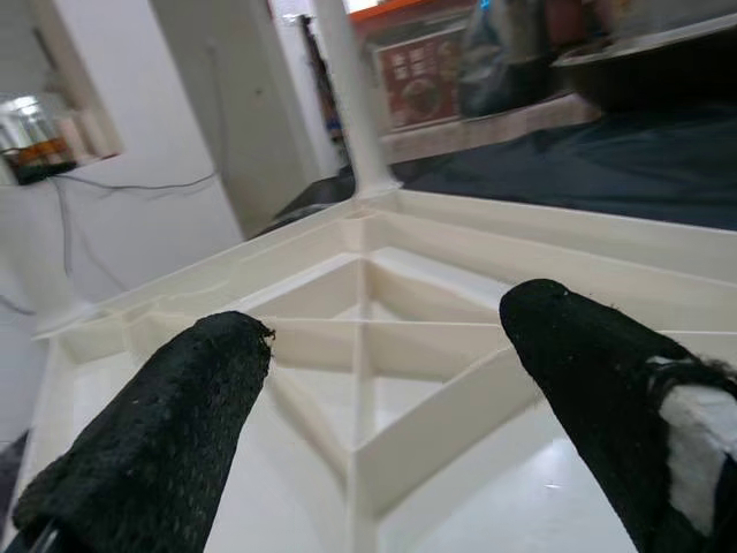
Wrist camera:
If I'm looking through this camera, how far away is point (222, 334)? -> 85mm
Find the distance between point (222, 334) and point (668, 180). -> 444mm
Is point (321, 27) or point (468, 104) the nearer one? -> point (321, 27)
